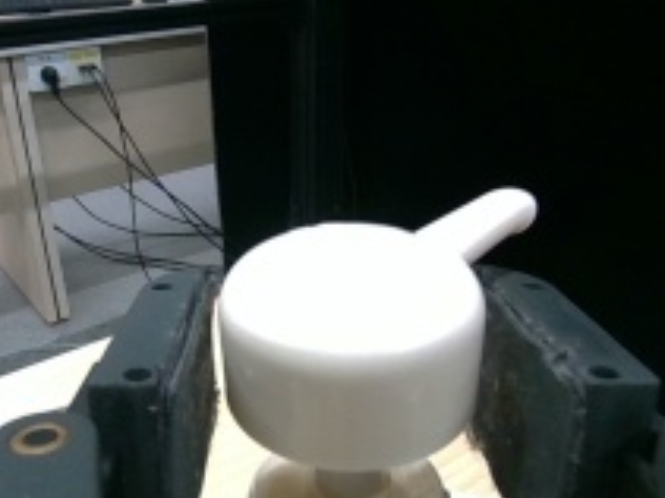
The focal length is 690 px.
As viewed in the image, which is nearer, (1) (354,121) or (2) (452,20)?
(2) (452,20)

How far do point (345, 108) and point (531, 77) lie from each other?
0.426 m

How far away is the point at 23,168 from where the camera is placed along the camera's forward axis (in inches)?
60.13

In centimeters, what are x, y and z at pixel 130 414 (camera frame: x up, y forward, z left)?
(-1.8, 7.4, 2.2)

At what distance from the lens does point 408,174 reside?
4.339 feet

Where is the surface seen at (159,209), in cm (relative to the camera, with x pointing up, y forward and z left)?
(12.1, 210.1, 53.9)

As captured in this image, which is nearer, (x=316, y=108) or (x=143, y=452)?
(x=143, y=452)

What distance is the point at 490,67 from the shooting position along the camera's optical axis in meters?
1.107

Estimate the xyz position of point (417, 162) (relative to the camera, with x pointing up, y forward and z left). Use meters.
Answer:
(0.160, 1.291, -0.156)

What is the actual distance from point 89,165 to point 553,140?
1.085m

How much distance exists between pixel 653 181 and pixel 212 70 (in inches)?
31.82

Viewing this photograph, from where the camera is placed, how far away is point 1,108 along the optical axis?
4.805 feet

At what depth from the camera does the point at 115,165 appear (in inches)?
65.75

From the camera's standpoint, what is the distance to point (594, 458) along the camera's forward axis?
0.251ft

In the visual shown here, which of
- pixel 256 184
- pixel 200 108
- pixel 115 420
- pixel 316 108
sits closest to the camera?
pixel 115 420

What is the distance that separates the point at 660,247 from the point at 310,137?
680 millimetres

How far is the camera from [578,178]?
1045 mm

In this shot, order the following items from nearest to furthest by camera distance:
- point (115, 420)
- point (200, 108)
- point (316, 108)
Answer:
point (115, 420) → point (316, 108) → point (200, 108)

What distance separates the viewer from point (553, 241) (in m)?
1.112

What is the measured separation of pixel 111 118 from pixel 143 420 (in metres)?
1.643

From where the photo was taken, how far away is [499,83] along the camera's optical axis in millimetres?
1101

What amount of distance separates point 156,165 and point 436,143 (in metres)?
0.800
